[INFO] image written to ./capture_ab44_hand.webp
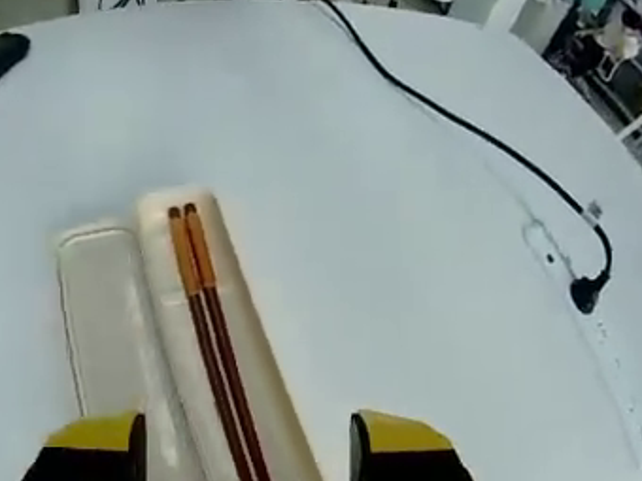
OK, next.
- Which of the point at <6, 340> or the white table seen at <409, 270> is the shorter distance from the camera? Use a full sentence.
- Between the point at <6, 340> and the white table seen at <409, 270>, the one that comes first in depth is the point at <6, 340>.
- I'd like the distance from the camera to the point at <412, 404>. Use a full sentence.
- In camera coordinates, the point at <412, 404> has a depth of 230 millimeters.
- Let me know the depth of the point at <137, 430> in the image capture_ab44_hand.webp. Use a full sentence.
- The range from the camera to the point at <137, 430> in the image capture_ab44_hand.webp is 86 millimeters.
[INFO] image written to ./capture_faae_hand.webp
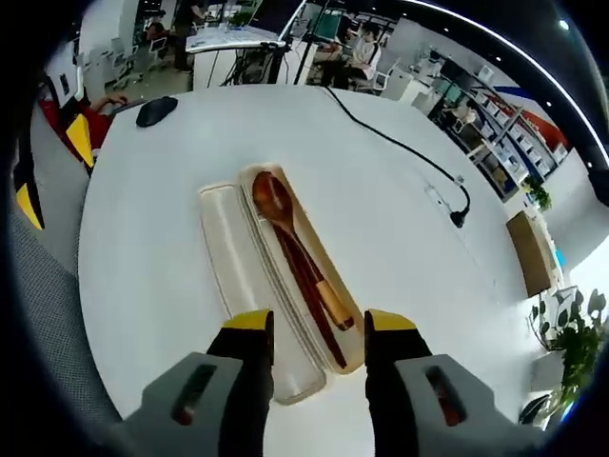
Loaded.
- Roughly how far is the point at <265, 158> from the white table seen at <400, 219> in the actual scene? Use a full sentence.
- The point at <265, 158> and the white table seen at <400, 219> are 218 millimeters apart.
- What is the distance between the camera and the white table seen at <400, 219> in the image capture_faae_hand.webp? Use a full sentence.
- The white table seen at <400, 219> in the image capture_faae_hand.webp sits 285 millimeters from the camera.
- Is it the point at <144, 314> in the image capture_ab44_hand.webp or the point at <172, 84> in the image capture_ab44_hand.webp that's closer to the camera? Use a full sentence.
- Of the point at <144, 314> in the image capture_ab44_hand.webp and the point at <172, 84> in the image capture_ab44_hand.webp, the lower depth value goes to the point at <144, 314> in the image capture_ab44_hand.webp.
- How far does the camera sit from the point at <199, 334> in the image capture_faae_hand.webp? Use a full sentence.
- The estimated depth of the point at <199, 334> in the image capture_faae_hand.webp from the camera is 134 millimeters.
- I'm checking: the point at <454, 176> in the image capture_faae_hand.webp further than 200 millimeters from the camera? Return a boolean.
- true
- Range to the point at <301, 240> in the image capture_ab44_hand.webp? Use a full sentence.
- The distance between the lens and the point at <301, 240> in the image capture_ab44_hand.webp is 273 millimeters.
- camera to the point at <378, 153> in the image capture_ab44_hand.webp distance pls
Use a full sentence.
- Along the camera's viewing axis, the point at <378, 153> in the image capture_ab44_hand.webp is 355 millimeters out.
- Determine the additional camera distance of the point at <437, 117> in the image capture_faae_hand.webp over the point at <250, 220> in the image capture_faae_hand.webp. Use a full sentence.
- The range offset of the point at <437, 117> in the image capture_faae_hand.webp beyond the point at <250, 220> in the image capture_faae_hand.webp is 2874 millimeters.
